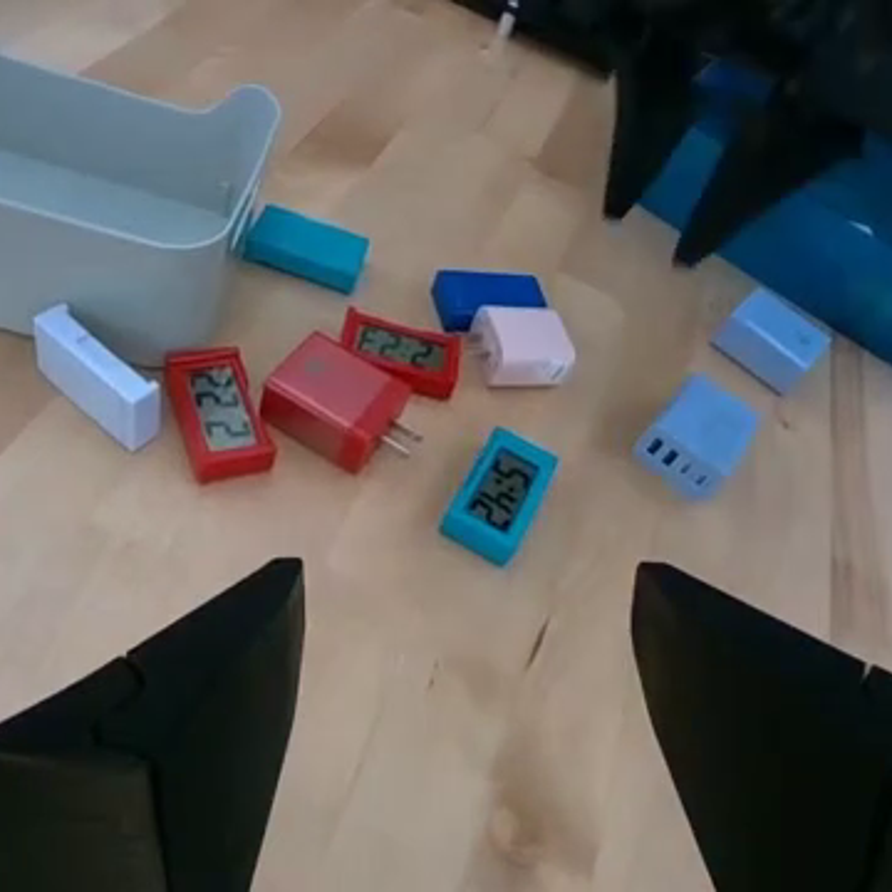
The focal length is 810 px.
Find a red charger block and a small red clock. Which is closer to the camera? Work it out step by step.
Red charger block: pixel (330, 400), depth ≈ 36.2 cm
Small red clock: pixel (415, 355), depth ≈ 41.5 cm
Comparison: 36.2 < 41.5
Closer to the camera: red charger block
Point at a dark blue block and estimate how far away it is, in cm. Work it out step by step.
Location: (469, 288)
Endpoints: (434, 301), (546, 301)
Size in the image = 546 - 434 = 112 px
Actual size ≈ 6.5 cm
Depth = focal length · actual size / size in the image = 810 · 6.5 / 112 = 47.0 cm
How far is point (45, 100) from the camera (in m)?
0.415
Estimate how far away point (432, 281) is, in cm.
47.3
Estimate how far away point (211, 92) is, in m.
0.530
